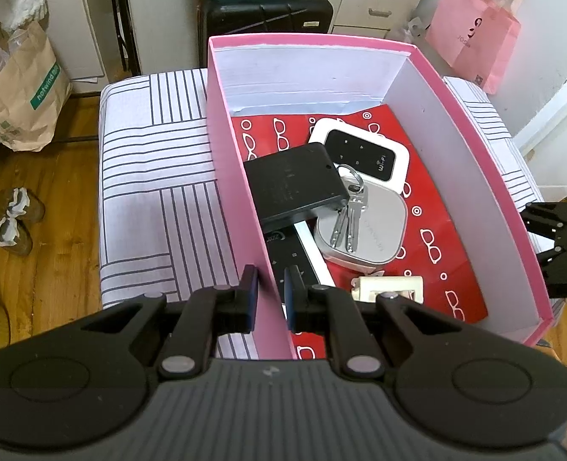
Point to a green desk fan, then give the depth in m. The camera can't see the green desk fan from here.
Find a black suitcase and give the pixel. [265, 16]
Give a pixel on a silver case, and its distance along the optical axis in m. [371, 230], 0.251 m
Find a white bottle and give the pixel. The camera can't see the white bottle from here.
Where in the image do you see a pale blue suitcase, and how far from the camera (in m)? I'd need a view that shows the pale blue suitcase, and this one doesn't.
